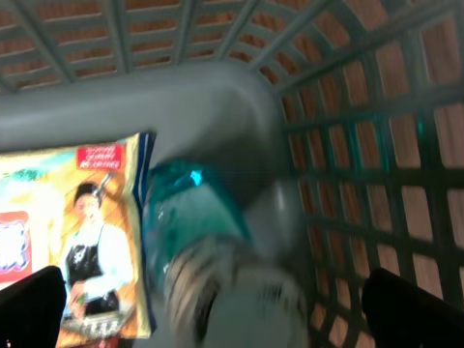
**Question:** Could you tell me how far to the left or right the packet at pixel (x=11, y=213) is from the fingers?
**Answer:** The side offset from the fingertips to the packet at pixel (x=11, y=213) works out to 11.5 cm to the left.

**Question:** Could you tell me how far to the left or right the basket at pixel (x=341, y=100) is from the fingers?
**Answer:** The side offset from the fingertips to the basket at pixel (x=341, y=100) works out to 7.4 cm to the right.

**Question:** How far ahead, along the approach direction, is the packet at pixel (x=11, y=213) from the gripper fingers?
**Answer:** Looking down the gripper's axis, the fingertips are behind the packet at pixel (x=11, y=213) by 8.0 cm.

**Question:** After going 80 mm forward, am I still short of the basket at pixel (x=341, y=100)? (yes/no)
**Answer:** yes

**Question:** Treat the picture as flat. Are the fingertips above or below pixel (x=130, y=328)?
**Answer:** The fingertips appear above pixel (x=130, y=328) in the picture.

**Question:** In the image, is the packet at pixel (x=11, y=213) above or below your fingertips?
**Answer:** The packet at pixel (x=11, y=213) appears above the fingertips in the image.

